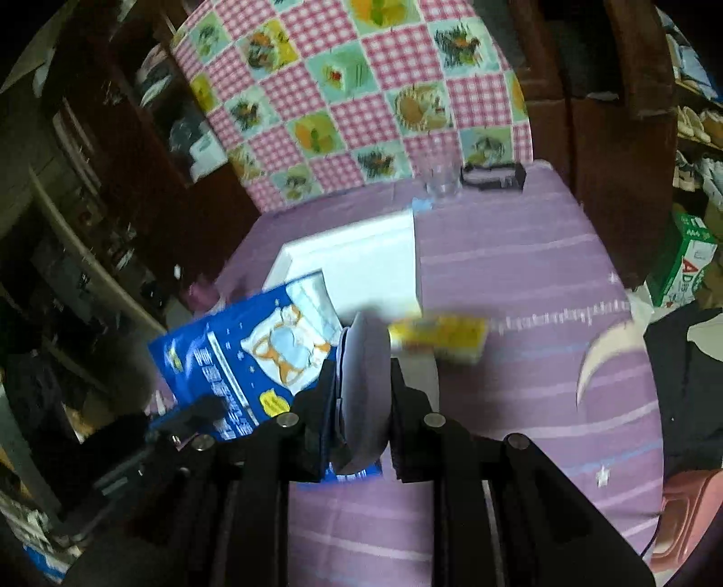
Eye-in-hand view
Tell me the distance between the camera and the yellow packet at pixel (x=440, y=336). 278 millimetres
Estimate depth: the spot at pixel (x=163, y=286). 1445 millimetres
